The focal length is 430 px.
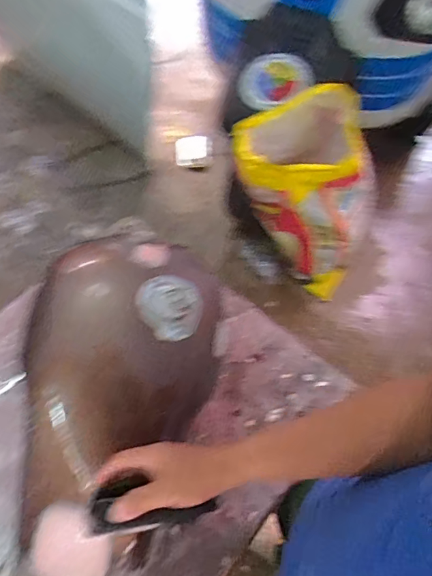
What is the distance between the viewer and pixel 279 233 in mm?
1578

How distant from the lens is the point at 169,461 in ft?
1.485

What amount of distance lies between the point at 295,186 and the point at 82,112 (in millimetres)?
1094

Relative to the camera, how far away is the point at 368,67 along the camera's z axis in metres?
1.626

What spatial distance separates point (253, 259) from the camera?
168.7 cm

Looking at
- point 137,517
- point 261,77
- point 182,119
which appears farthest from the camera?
point 182,119

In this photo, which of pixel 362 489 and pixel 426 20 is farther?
pixel 426 20

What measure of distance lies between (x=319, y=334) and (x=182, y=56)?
1485mm

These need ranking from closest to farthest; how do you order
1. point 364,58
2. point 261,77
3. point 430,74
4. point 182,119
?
point 261,77, point 364,58, point 430,74, point 182,119

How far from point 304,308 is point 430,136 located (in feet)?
4.935

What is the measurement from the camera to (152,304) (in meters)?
0.580

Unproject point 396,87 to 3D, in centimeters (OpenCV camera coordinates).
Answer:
(71.6, -79.4, 169.1)

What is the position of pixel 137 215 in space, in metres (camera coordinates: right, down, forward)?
(-0.388, -0.361, 2.123)

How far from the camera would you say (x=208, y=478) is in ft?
1.465

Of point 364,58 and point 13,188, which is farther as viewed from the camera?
point 13,188

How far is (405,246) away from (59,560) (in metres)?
1.771

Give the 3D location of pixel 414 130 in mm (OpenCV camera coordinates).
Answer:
(1073, -852, 2308)

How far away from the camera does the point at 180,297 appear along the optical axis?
56.9 cm

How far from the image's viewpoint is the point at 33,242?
69.93 inches

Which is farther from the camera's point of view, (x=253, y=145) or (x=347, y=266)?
(x=347, y=266)

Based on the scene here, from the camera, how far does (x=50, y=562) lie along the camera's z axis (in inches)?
22.61

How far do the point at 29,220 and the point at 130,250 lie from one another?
4.237 feet

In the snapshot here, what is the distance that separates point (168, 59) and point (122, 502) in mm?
2122
